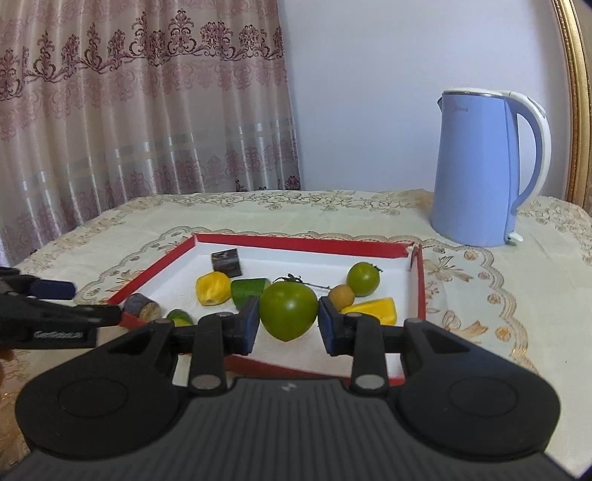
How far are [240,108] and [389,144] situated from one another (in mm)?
697

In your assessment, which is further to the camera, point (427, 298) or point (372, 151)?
point (372, 151)

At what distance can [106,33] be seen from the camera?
0.67 m

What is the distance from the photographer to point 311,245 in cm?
35.7

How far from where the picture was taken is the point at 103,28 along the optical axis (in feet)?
2.13

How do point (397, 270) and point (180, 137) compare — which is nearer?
point (397, 270)

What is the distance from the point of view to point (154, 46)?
83.4 cm

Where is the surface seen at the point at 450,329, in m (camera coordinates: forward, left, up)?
(0.227, -0.148, -0.086)

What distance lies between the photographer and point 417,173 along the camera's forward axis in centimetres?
109.0

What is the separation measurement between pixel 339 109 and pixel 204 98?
60.4 centimetres

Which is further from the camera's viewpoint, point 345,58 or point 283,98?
point 283,98

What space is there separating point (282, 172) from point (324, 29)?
2.571 feet

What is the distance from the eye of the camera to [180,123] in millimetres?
998

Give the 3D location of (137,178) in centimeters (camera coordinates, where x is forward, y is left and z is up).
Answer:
(95.4, 62.4, 24.1)

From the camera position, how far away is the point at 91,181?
78.6cm

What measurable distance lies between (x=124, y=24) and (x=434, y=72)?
1.24 meters

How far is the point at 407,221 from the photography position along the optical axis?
1.507ft

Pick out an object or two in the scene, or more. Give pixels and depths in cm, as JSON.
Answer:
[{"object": "bench", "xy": [521, 274], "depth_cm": 27.6}, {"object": "round green tomato", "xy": [288, 310], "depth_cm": 13.2}, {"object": "red tray", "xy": [304, 244], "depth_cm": 35.9}]
